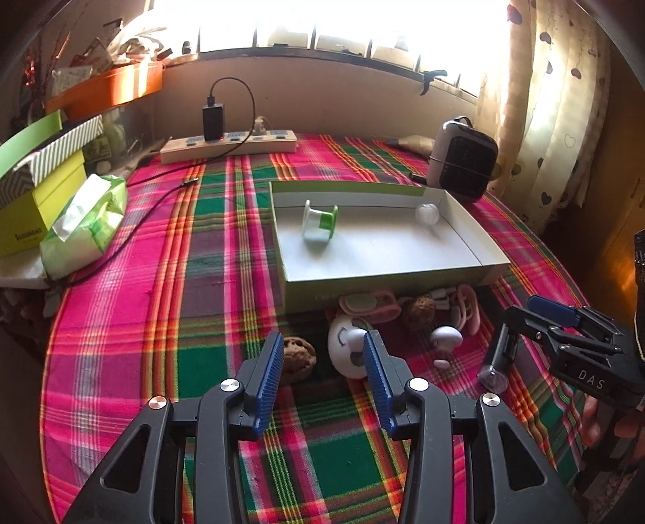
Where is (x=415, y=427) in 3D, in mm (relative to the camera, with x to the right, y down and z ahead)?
(29, 48, 63)

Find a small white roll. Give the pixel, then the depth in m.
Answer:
(427,216), 0.280 m

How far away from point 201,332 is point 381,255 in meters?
0.177

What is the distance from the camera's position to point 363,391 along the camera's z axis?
0.488ft

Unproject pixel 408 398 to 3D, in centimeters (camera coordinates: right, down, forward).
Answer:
(2.9, 4.2, 7.3)

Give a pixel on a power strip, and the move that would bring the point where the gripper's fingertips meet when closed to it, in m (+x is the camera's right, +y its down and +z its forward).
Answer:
(228,144), offset (-0.162, -0.258, 0.235)

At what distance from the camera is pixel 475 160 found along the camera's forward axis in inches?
12.40

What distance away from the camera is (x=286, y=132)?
425 millimetres

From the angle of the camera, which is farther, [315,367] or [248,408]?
[315,367]

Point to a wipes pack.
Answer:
[87,220]

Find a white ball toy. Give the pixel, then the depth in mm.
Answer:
(348, 347), 147 mm

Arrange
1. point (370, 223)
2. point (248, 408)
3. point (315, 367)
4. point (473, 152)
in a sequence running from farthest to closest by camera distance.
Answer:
point (473, 152), point (370, 223), point (315, 367), point (248, 408)

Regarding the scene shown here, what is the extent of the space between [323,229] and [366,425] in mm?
188

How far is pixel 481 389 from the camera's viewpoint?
0.152 meters

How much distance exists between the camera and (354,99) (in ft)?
1.646

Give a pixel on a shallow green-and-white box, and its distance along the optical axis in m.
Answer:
(382,278), 0.173 m

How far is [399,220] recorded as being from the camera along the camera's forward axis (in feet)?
0.951

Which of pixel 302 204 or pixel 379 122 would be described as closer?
pixel 302 204

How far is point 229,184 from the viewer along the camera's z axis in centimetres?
30.7

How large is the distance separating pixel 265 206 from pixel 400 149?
1.431 ft

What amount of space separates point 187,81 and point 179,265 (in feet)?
1.690

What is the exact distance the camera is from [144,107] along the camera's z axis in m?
0.360

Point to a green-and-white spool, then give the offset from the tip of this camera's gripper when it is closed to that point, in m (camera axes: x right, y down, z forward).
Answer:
(321, 220), offset (-0.001, -0.085, 0.097)
